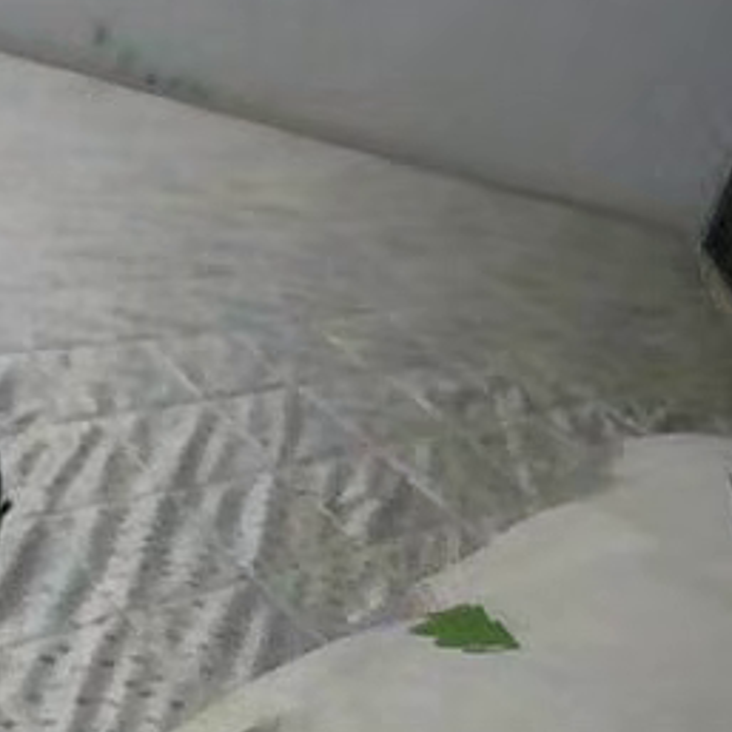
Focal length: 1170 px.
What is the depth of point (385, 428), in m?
0.93
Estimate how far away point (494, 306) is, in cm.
118.2
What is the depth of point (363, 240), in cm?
124.3
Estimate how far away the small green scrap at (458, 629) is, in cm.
52.7
